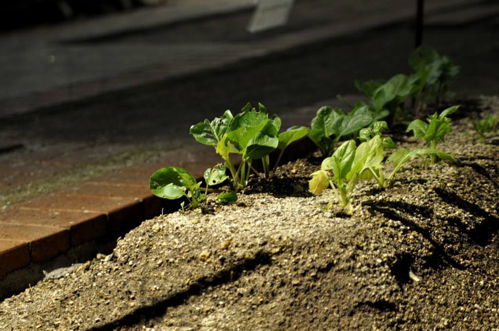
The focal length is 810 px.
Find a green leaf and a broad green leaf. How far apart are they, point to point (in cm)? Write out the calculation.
Green leaf: pixel (246, 127), depth ≈ 96.4 cm
Broad green leaf: pixel (171, 182), depth ≈ 97.0 cm
Difference across the image ≈ 11.1 cm
Depth difference = 97.0 - 96.4 = 0.6 cm
Total distance = √(difference across the image² + depth difference²) = √(11.1² + 0.6²) = 11.1 cm
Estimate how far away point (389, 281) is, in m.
0.860
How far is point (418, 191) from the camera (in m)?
0.971
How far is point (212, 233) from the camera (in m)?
0.906
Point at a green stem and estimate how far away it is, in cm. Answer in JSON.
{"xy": [276, 163], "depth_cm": 105.0}
